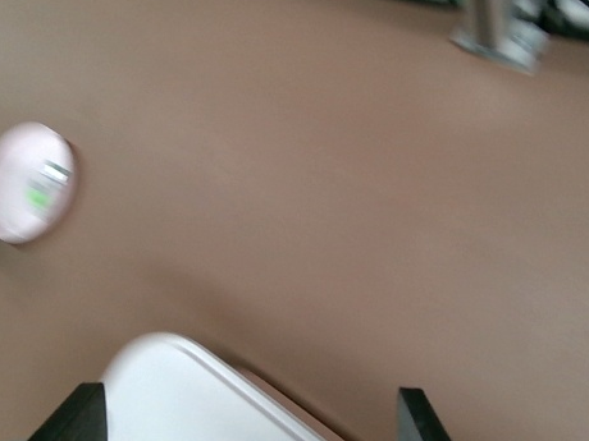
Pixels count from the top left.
Input: What's the range from the camera to the spot at (401, 187)? Roughly is fine. Don't use digits.
Output: fifty-three centimetres
Input: What's the straight distance from the spot at (261, 288) over to the spot at (213, 325)? Roughly is fine. Don't use digits.
Output: seven centimetres
Input: Estimate depth: the spot at (213, 325). Roughly is fine. Don't use digits.
Output: fifty-eight centimetres
Input: Range to the spot at (448, 15)? Roughly is fine. Don't use digits.
Output: fifty-six centimetres
Input: How far does the camera sit from the spot at (283, 317)? Roughly is fine. Don't use digits.
Output: fifty-four centimetres
Input: Please report the distance between the lens and the spot at (506, 69). Roughly is fine. Don't use digits.
Output: fifty-two centimetres
